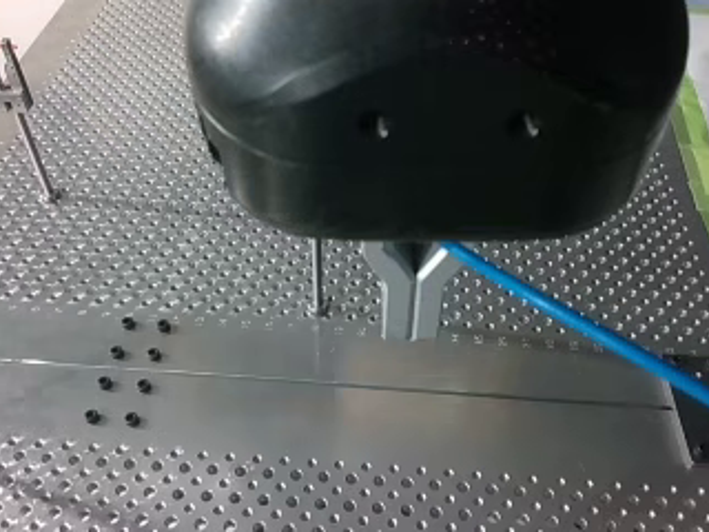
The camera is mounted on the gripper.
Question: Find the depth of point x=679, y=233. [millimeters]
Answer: Roughly 668 millimetres

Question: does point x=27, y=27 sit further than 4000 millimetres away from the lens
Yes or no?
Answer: No

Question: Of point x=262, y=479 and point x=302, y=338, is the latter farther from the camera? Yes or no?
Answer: Yes

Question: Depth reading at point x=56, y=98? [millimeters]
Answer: Roughly 802 millimetres

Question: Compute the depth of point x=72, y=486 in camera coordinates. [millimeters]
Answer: Roughly 473 millimetres

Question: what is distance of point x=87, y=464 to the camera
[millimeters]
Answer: Roughly 484 millimetres

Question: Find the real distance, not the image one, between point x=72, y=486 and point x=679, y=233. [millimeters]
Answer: Roughly 585 millimetres

